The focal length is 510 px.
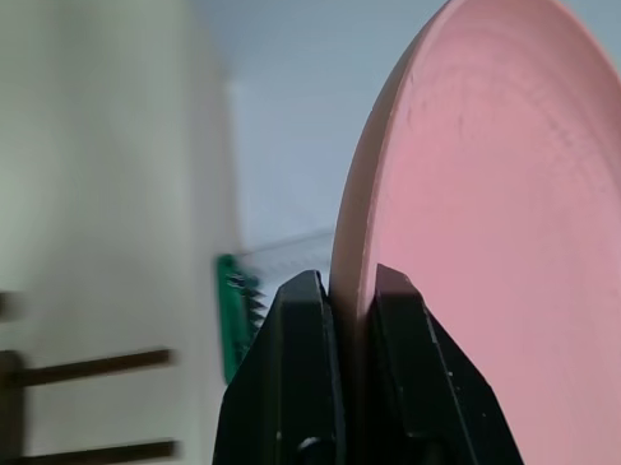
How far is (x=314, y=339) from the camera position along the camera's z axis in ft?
0.228

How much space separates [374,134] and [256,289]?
592mm

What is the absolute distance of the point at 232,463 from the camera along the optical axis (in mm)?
59

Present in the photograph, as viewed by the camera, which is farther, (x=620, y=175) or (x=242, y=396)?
(x=620, y=175)

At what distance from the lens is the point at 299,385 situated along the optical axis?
6.3 centimetres

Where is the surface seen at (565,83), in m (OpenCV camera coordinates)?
(0.090, -0.053, 0.185)

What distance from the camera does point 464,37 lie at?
0.146 m

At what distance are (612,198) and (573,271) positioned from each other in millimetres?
39

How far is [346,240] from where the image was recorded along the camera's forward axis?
8.5 centimetres

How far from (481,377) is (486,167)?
0.348ft

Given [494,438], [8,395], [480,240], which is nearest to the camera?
[494,438]

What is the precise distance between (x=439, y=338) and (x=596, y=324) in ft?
0.515

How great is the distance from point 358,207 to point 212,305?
1.671ft

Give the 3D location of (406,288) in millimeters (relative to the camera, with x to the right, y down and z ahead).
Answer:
(15, 9, 81)

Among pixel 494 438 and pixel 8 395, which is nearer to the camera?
pixel 494 438

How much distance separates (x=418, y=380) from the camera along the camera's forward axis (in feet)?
0.215

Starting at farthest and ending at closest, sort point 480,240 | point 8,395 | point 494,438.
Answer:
point 8,395 → point 480,240 → point 494,438

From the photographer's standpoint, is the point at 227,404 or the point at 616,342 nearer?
the point at 227,404

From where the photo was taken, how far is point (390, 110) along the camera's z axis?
0.296 feet

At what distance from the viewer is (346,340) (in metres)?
0.076

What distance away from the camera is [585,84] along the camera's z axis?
7.44 inches

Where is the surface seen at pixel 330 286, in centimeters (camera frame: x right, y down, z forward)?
(0.3, 0.9, 8.5)

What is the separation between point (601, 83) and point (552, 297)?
0.081m
